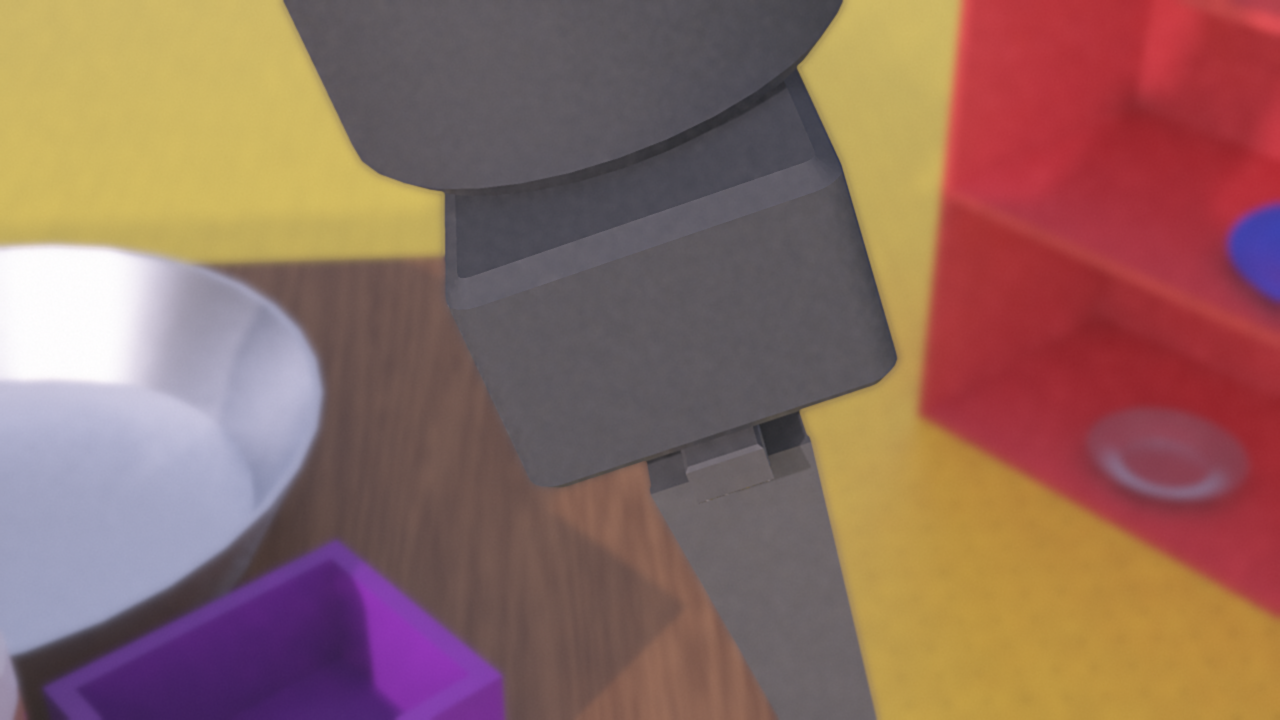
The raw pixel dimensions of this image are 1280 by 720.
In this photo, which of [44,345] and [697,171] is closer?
[697,171]

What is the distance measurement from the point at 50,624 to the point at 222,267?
0.758 feet

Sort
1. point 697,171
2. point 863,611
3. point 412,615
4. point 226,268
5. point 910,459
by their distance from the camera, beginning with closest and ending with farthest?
1. point 697,171
2. point 412,615
3. point 226,268
4. point 863,611
5. point 910,459

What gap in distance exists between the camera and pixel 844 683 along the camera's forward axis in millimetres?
245

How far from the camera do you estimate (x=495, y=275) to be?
191 mm

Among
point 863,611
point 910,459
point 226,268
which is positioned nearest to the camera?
point 226,268

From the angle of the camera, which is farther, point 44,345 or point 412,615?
point 44,345

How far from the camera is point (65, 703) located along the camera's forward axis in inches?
17.09

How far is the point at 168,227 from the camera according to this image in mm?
2110

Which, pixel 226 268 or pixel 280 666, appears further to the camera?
pixel 226 268

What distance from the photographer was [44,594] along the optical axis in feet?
1.728

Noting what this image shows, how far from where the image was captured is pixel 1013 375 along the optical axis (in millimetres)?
1798

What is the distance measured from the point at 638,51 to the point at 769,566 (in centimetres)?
7.4

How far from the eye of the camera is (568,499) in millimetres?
575

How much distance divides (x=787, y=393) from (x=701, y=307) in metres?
0.017

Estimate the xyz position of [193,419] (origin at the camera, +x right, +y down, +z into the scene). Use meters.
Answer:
(-0.162, 0.022, 0.609)

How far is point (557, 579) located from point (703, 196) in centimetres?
36.2

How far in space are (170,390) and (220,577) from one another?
14.0cm

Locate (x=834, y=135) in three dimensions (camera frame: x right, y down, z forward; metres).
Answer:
(0.272, -0.313, 2.340)

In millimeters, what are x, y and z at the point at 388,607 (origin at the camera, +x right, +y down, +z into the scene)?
(-70, 69, 466)

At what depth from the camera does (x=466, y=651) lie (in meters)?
0.451

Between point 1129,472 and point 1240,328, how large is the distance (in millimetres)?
274

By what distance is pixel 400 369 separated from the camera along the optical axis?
0.644 meters
